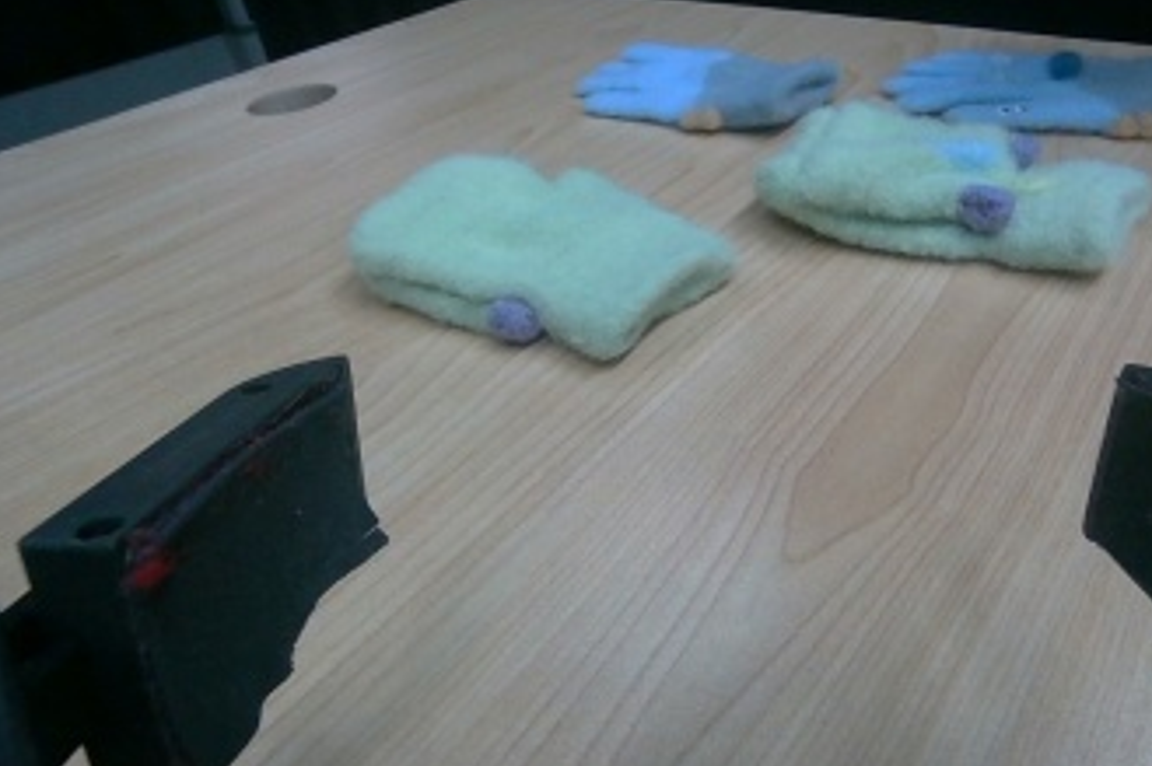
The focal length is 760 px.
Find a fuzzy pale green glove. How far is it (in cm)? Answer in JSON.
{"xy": [526, 257], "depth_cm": 22.8}
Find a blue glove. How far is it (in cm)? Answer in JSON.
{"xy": [698, 89], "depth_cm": 35.2}
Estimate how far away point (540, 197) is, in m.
0.25
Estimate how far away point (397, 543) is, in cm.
16.7
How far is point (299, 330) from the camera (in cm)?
23.8
